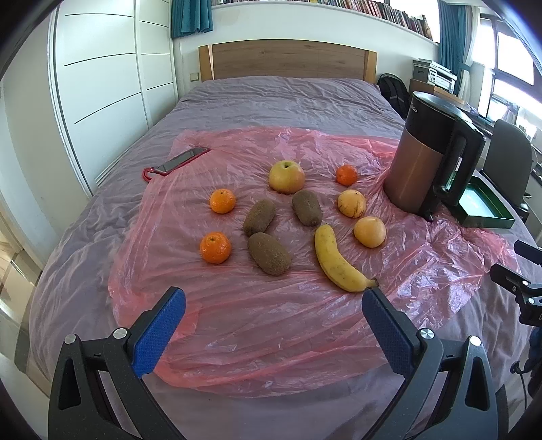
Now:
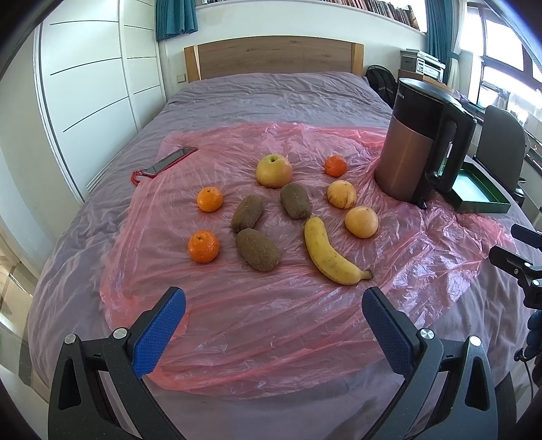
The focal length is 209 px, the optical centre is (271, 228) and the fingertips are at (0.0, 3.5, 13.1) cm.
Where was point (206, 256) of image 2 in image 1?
[218, 257]
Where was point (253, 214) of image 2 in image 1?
[266, 218]
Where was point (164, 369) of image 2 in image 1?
[171, 366]
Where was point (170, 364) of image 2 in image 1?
[179, 362]
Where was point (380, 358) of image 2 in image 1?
[382, 364]
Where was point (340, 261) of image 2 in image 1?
[348, 268]
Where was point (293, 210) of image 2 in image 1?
[305, 216]
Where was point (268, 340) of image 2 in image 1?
[277, 342]
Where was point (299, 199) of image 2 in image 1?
[310, 206]
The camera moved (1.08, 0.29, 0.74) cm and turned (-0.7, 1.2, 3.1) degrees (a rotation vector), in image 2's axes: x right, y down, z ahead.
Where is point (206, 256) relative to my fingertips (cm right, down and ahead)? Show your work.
In image 1: (218, 257)
Lens distortion: small
With the camera's turn undone = (218, 257) rotated by (0.7, -1.2, -3.1) degrees = (215, 258)
Disparity in x = 215 - 206 = 9 px, too small to triangulate
Depth ≈ 26.9 cm
Right of the camera ≈ -8.7 cm
Down from the camera ≈ 3.7 cm
From the fingertips = (right, down, depth) - fingertips = (-8.7, 3.7, 26.9) - (0.0, 3.5, 13.1) = (-8.7, 0.2, 13.8) cm
If I closed now, would that point be between the fingertips? no
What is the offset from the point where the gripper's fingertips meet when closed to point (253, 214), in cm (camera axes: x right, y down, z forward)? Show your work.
In image 1: (266, 218)
Lens distortion: small
With the camera's turn undone = (266, 218) rotated by (0.7, -1.2, -3.1) degrees = (261, 216)
Disparity in x = 261 - 253 = 8 px, too small to triangulate
Depth ≈ 31.6 cm
Right of the camera = (x - centre x) × depth / focal length = (253 - 271) × 31.6 / 209 = -2.7 cm
Down from the camera = (y - centre y) × depth / focal length = (214 - 228) × 31.6 / 209 = -2.1 cm
From the fingertips = (right, down, depth) - fingertips = (-2.7, -2.1, 31.6) - (0.0, 3.5, 13.1) = (-2.7, -5.6, 18.5) cm
If I closed now, would that point be between the fingertips? no
